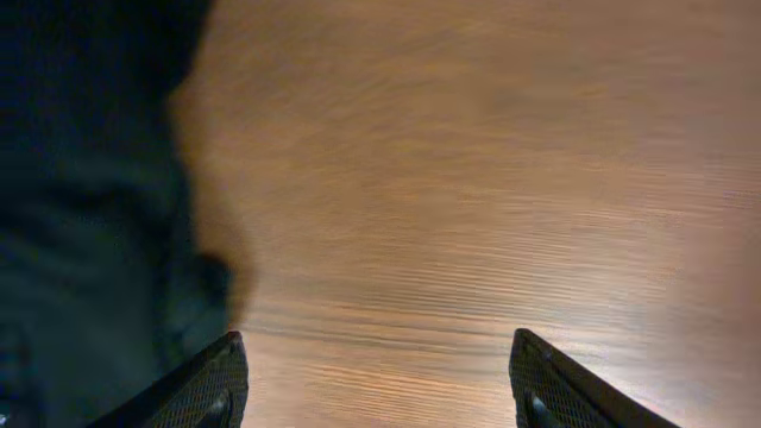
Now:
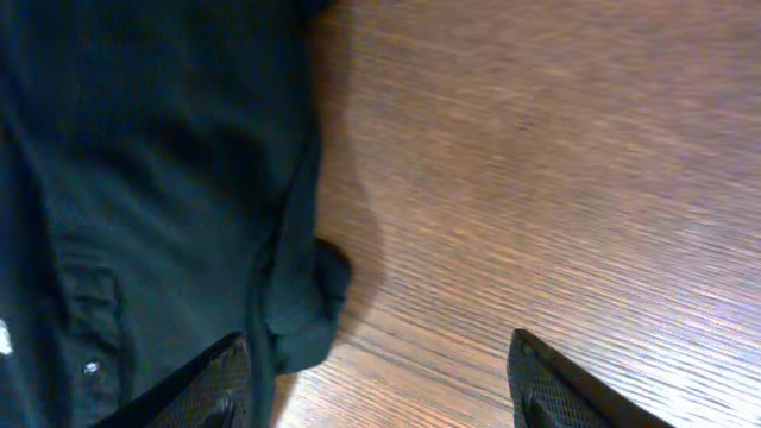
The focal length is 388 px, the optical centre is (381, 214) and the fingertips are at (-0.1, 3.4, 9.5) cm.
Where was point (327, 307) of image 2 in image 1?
[217, 302]
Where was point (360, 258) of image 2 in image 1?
[237, 261]
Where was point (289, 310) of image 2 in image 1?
[185, 308]
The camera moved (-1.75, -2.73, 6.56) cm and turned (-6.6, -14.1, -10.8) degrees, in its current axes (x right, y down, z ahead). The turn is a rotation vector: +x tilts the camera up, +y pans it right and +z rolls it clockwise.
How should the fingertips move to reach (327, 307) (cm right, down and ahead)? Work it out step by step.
Match in image 1: (217, 302)
Lens distortion: small
With the camera's turn undone = (217, 302) rotated by (6.6, 14.1, 10.8) degrees = (314, 231)
Shift in y = 231 - 307 = -76 px
Pixels from centre = 231 - 214 = 17 px
Depth = (focal length · move down - pixels from centre · move ahead) / shift = (388 · (-2.73) - 17 · 6.56) / (-76) = (-1059.24 - 111.52) / (-76) = -1170.76 / (-76) = 15.4 cm
Right of the camera = (x - centre x) · depth / focal length = (327 - 381) · 15.4 / 388 = -2.1 cm
Down from the camera = (y - centre y) · depth / focal length = (307 - 214) · 15.4 / 388 = 3.7 cm
Offset = (right, down, depth) - fingertips = (-2.1, 3.7, 15.4) - (-0.1, 3.4, 9.5) = (-2.0, 0.3, 5.9) cm
Would closing now pinch that exact spot? no
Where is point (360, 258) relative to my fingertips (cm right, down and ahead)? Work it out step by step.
Match in image 1: (237, 261)
Lens distortion: small
With the camera's turn undone = (237, 261) rotated by (6.6, 14.1, 10.8) degrees = (337, 197)
Shift in y = 197 - 258 = -61 px
Pixels from centre = 197 - 214 = -17 px
Depth = (focal length · move down - pixels from centre · move ahead) / shift = (388 · (-2.73) - (-17) · 6.56) / (-61) = (-1059.24 - (-111.52)) / (-61) = -947.72 / (-61) = 15.5 cm
Right of the camera = (x - centre x) · depth / focal length = (360 - 381) · 15.5 / 388 = -0.8 cm
Down from the camera = (y - centre y) · depth / focal length = (258 - 214) · 15.5 / 388 = 1.8 cm
Offset = (right, down, depth) - fingertips = (-0.8, 1.8, 15.5) - (-0.1, 3.4, 9.5) = (-0.7, -1.6, 6.0) cm
Would closing now pinch that exact spot? no
